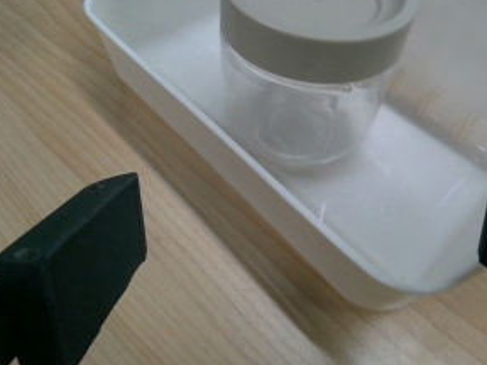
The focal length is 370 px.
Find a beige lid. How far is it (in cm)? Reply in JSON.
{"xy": [305, 22], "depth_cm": 13.8}
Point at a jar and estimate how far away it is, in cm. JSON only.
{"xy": [315, 100], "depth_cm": 14.8}
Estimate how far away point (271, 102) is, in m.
0.154
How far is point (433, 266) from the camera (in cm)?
17.1
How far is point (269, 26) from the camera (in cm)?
12.5
